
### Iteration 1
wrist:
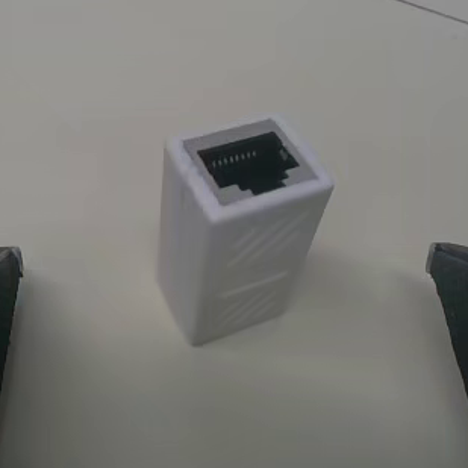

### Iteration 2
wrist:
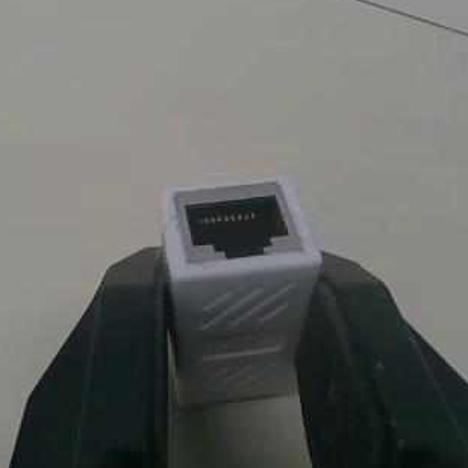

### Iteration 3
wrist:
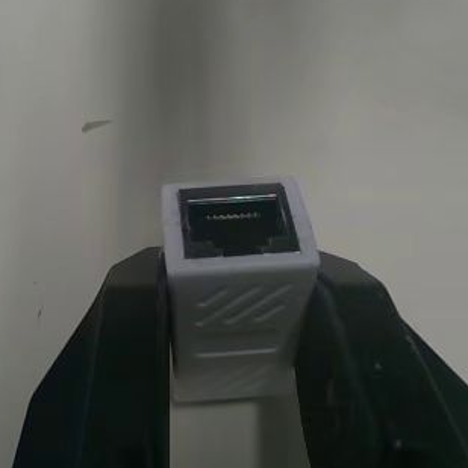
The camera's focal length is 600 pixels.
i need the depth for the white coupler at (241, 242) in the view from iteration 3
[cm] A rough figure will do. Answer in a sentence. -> I'd say 8 cm.
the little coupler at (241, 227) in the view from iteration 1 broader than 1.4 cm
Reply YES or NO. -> YES
